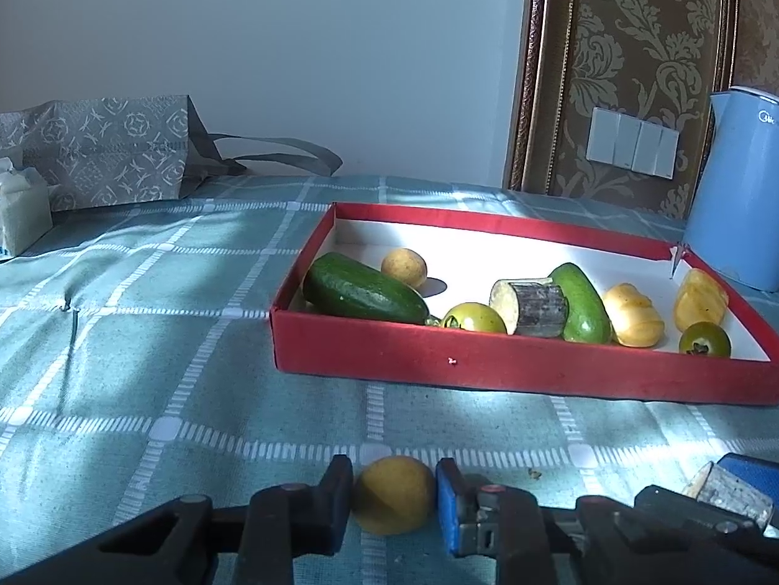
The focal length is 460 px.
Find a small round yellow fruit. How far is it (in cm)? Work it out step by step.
Pixel: (395, 488)
Endpoints: (391, 456), (394, 534)
Size in pixels = √((394 − 391)² + (534 − 456)²) = 78 px
Physical size ≈ 2.5 cm
Depth = focal length × physical size ÷ size in pixels = 460 × 2.5 ÷ 78 = 14.7 cm
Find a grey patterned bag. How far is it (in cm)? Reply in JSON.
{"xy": [101, 152], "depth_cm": 39.9}
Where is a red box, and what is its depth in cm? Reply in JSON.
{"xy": [512, 247], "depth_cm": 36.0}
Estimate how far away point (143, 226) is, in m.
0.38
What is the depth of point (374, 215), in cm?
36.0
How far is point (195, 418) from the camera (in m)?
0.18
